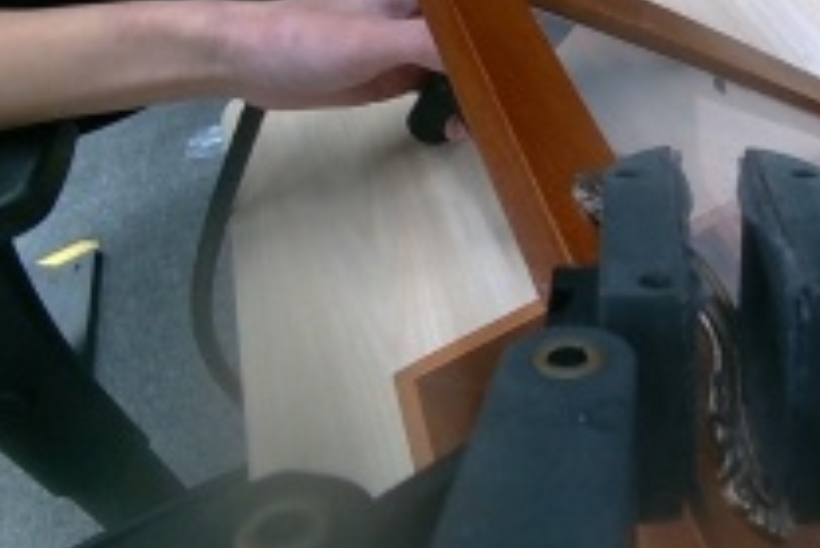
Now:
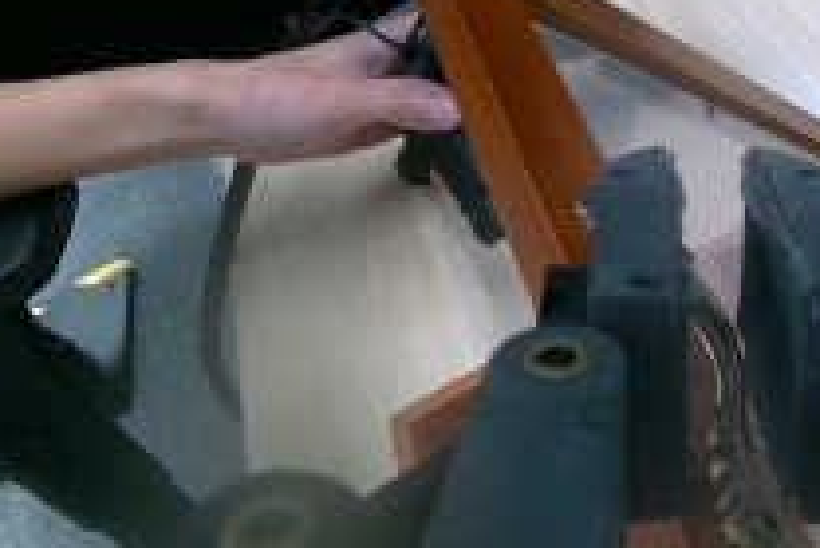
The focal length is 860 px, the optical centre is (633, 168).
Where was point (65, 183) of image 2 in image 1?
[67, 119]
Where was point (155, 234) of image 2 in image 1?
[124, 217]
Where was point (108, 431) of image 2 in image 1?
[85, 391]
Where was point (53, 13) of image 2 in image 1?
out of view
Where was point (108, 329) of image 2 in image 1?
[72, 309]
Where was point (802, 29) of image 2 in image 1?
out of view
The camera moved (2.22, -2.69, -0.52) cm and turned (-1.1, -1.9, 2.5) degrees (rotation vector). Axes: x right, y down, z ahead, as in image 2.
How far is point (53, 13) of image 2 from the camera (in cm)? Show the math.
In image 1: out of view, so can't triangulate
Depth ≈ 86.7 cm
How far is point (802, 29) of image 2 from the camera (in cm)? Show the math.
In image 1: out of view, so can't triangulate
Depth ≈ 44.9 cm
